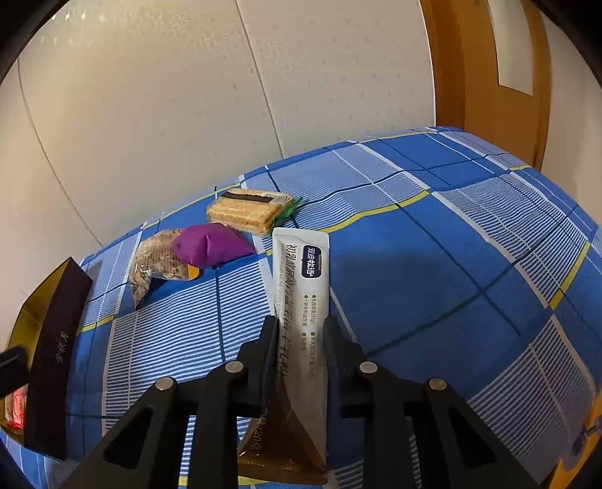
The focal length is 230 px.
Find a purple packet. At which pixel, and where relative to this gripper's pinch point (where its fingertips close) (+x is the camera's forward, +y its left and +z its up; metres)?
(211, 245), offset (0.034, 0.067, 0.050)

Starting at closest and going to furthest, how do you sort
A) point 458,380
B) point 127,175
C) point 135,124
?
1. point 458,380
2. point 135,124
3. point 127,175

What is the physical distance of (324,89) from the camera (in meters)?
0.291

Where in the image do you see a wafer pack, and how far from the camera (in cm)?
(248, 211), 20.6 cm

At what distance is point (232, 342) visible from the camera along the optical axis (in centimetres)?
13.6

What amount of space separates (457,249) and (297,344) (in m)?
0.132

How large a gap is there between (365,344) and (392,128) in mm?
422

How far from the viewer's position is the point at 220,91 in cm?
25.0

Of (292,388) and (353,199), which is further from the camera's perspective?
(353,199)

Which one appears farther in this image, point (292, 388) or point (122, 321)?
point (122, 321)

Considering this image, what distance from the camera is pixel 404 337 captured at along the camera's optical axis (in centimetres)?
11.3

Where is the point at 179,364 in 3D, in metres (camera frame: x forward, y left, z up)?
(0.131, 0.082, -0.069)

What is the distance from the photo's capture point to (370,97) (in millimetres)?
316

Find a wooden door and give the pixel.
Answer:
(485, 75)

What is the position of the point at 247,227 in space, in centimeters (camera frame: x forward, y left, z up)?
(19.8, 4.7, 3.2)

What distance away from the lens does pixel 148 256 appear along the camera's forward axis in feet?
0.559

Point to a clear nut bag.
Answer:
(158, 263)

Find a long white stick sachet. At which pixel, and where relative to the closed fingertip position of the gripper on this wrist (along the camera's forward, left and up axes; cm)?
(303, 286), offset (1.0, -0.1, 2.2)

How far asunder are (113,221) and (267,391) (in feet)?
1.376

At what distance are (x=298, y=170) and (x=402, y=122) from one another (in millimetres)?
279

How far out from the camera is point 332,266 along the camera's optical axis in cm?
16.0

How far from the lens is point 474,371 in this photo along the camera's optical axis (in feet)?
0.282
